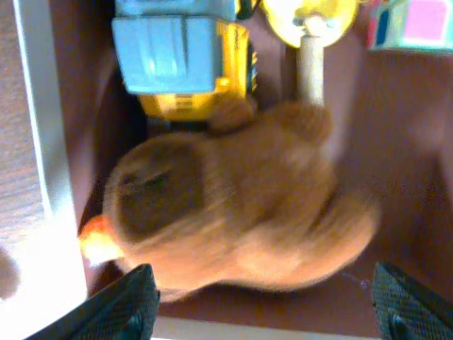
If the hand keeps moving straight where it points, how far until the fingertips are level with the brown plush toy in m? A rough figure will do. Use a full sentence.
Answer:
Along the gripper's pointing direction, the brown plush toy lies ahead of the fingertips by 0.03 meters.
